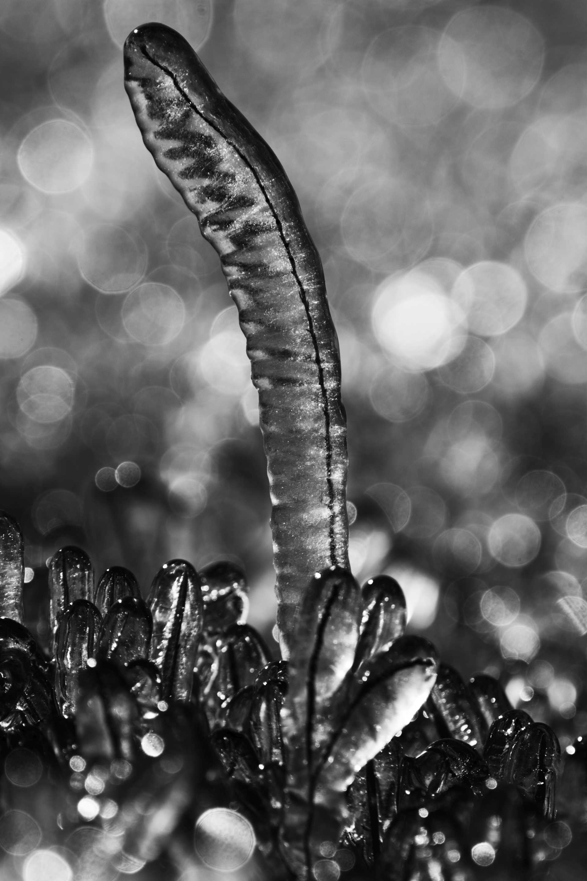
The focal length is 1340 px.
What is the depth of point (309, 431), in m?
0.071
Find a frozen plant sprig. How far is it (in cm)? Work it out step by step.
Location: (260, 297)
Edges: (168, 28), (287, 654)
Size in the image = sqrt((287 - 168)^2 + (654 - 28)^2) = 637 px
True size: about 3.3 cm
Depth = focal length * true size / size in the image = 1340 * 3.3 / 637 = 6.9 cm
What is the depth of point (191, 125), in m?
0.067
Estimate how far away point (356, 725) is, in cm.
5.9
